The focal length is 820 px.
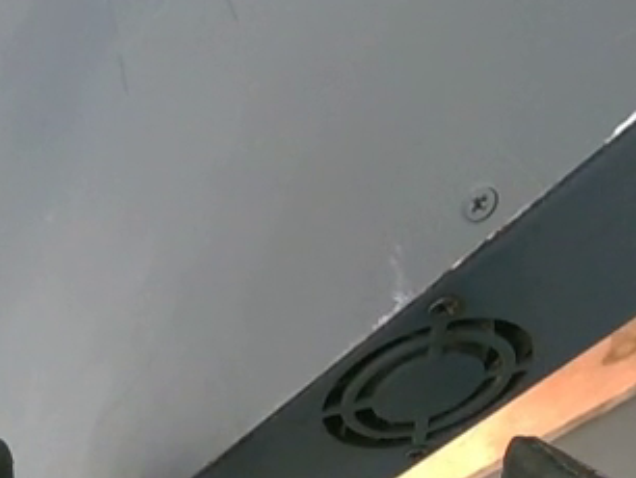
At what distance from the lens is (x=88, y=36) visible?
245 mm

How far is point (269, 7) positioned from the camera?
0.580 feet

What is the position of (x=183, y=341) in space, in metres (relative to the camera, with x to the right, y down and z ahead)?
(-0.026, 0.020, 0.159)

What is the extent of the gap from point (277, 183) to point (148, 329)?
43mm

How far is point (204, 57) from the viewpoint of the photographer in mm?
190

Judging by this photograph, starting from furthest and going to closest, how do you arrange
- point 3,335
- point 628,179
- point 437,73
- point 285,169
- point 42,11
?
point 42,11, point 3,335, point 285,169, point 437,73, point 628,179

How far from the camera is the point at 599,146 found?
0.352 ft

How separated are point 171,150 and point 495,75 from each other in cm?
8.6

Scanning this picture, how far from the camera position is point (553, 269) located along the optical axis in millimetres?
124

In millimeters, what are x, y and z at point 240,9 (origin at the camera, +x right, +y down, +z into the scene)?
(-17, -50, 186)

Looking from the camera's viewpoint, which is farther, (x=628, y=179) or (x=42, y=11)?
(x=42, y=11)

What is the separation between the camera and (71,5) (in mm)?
263

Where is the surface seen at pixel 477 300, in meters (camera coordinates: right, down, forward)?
(0.024, 0.009, 0.125)

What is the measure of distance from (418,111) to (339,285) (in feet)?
0.099

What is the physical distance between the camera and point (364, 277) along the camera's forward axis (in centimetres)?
12.9

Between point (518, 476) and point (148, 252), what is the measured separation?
0.298ft

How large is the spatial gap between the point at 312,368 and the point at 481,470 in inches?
13.41

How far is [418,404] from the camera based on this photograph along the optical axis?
143mm

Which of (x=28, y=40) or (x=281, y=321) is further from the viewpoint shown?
(x=28, y=40)

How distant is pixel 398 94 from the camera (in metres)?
0.138

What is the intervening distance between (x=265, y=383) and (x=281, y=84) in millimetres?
61

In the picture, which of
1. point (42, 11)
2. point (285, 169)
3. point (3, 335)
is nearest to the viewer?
point (285, 169)

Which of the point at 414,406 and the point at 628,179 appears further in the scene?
the point at 414,406
